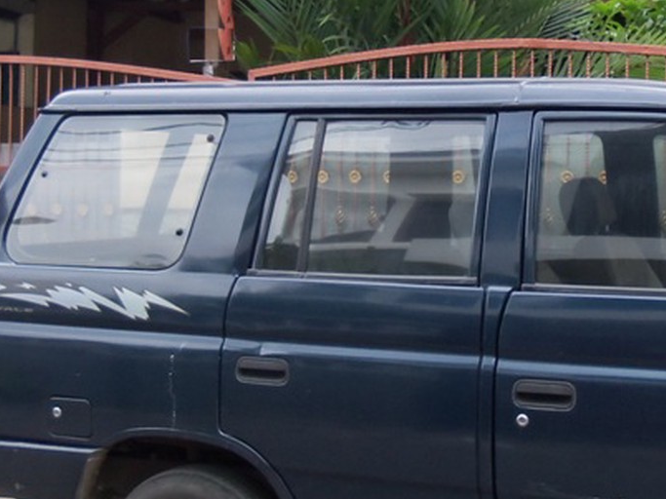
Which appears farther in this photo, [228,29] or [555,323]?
[228,29]

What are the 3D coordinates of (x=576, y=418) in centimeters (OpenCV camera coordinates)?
(72, 50, 394)

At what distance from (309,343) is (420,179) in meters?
0.64

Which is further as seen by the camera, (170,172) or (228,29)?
(228,29)

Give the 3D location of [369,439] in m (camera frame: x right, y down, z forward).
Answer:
(0.11, 0.59, 4.21)

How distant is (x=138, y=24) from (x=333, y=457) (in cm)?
1214

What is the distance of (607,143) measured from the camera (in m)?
4.11

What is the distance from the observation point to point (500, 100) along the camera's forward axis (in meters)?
4.23

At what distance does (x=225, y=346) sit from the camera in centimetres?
440

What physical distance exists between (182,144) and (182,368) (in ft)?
2.63

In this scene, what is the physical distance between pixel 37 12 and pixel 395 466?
1125 cm

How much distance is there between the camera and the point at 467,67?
6.89 meters

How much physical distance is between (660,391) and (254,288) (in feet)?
4.47

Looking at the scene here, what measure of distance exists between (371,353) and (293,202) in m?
0.60

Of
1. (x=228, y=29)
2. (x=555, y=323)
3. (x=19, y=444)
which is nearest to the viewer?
(x=555, y=323)

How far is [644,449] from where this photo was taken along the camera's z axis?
387 cm

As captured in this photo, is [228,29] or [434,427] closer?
[434,427]

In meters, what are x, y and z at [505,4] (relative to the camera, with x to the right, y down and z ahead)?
(0.99, -1.41, 7.51)

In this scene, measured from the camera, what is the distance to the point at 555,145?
4.15 m

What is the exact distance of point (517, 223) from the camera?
162 inches

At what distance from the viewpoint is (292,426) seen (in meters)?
4.32

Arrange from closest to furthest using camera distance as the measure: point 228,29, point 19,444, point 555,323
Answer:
point 555,323 < point 19,444 < point 228,29

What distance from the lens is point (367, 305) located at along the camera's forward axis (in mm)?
4238
